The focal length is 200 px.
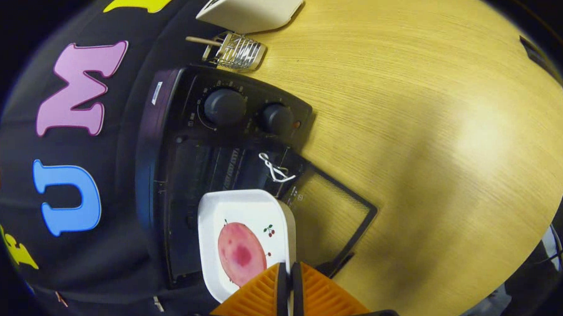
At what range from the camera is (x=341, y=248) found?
20.6 cm

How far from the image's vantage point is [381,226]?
0.585 feet

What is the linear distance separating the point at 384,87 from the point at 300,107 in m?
0.103

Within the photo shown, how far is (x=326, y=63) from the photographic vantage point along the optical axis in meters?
0.237

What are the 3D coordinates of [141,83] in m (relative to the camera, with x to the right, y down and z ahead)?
(-0.430, -0.279, 0.481)

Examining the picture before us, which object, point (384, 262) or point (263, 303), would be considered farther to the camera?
point (384, 262)

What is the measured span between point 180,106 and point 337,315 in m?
0.199

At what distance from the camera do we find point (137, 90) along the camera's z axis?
0.480m

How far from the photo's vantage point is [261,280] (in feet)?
0.354

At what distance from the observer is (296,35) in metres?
0.283

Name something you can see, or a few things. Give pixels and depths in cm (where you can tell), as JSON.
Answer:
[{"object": "small wire rack", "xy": [239, 51]}, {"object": "white square plate", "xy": [238, 205]}, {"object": "light wooden tabletop", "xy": [438, 124], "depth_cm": 14.5}, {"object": "black toaster oven", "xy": [187, 137], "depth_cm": 17.5}, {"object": "white cord", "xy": [274, 172]}]

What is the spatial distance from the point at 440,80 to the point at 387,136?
0.306 feet

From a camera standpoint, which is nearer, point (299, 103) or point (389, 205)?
point (389, 205)

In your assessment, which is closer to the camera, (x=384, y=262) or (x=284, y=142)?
(x=384, y=262)

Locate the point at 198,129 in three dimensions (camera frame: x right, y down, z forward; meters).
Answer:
(-0.077, -0.032, 0.178)

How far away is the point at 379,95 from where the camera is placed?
0.188 m

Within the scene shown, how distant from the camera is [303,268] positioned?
0.122 metres

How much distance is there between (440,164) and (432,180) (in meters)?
0.018
